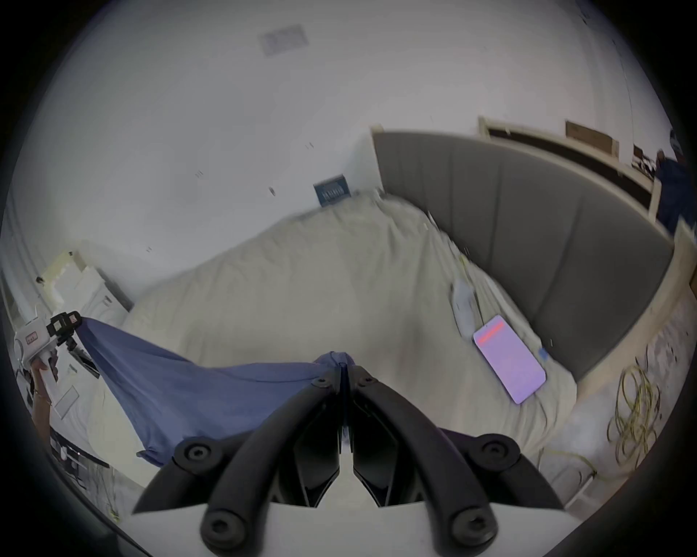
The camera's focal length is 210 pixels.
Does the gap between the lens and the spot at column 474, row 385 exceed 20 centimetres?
Yes
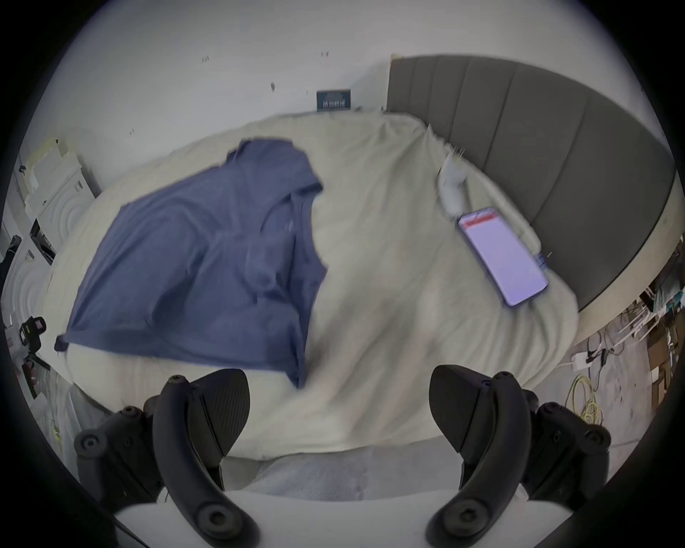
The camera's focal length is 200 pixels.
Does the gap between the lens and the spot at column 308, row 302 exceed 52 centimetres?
No
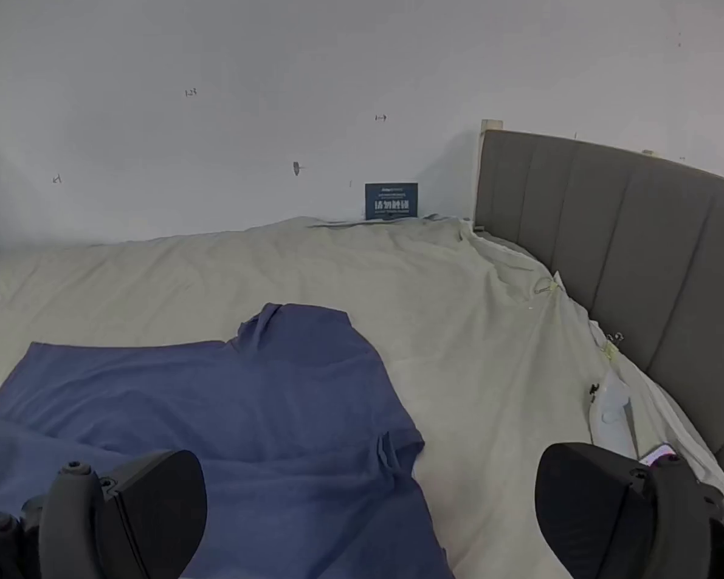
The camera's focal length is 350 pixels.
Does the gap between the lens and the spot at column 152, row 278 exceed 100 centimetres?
No
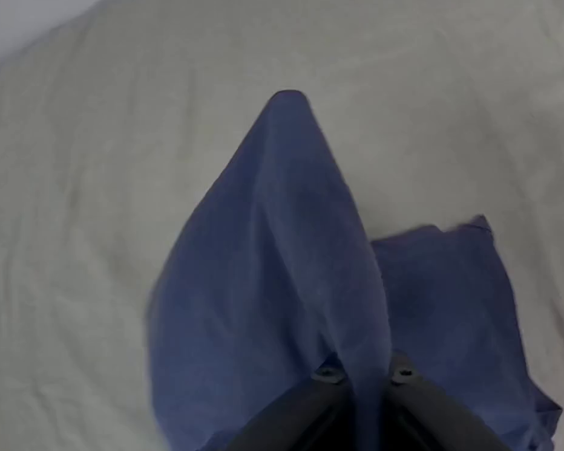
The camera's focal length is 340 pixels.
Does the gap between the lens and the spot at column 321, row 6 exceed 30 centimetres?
Yes
